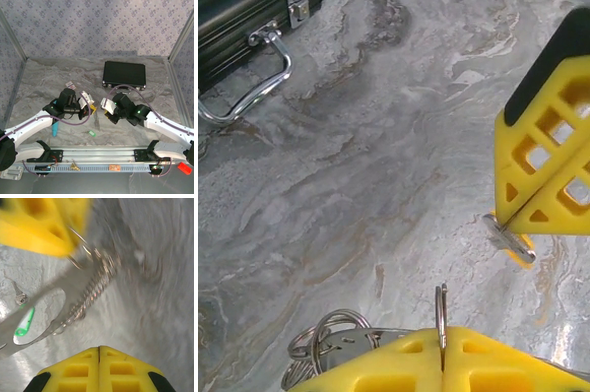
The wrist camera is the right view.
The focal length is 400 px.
Relative to the end effector, the tiny yellow-headed key seen at (508,242) falls on the right.
The tiny yellow-headed key seen at (508,242) lies ahead of the gripper tips, along the gripper axis, by 5.1 cm.
